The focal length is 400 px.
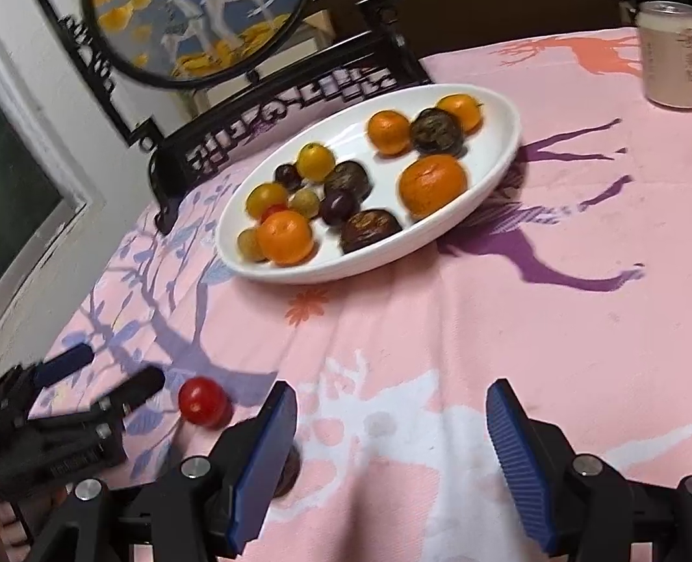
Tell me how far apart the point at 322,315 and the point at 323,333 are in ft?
0.048

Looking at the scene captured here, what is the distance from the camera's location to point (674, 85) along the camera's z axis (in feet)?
0.695

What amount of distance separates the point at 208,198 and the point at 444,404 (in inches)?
16.23

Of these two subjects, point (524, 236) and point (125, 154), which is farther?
point (125, 154)

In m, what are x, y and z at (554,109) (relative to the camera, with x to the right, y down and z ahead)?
(0.178, -0.153, 0.293)

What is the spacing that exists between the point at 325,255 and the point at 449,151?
4.76 inches

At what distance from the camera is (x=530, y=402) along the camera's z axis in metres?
0.152

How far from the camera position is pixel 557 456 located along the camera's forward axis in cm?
7.6

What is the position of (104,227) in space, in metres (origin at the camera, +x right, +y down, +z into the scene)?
(-0.843, -0.186, 1.196)

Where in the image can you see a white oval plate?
(498,136)

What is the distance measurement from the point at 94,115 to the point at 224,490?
1483 millimetres

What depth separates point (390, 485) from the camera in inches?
6.15

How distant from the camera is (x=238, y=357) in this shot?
25.5 cm

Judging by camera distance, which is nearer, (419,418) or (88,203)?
(419,418)

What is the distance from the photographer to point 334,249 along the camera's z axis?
27.6 cm

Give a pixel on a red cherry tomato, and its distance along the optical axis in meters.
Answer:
(202, 400), 0.213 meters

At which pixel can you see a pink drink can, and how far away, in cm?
(674, 55), 19.5 cm

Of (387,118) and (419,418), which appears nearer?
(419,418)

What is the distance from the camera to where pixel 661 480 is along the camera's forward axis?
101 mm

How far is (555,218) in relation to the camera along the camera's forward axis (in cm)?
21.2
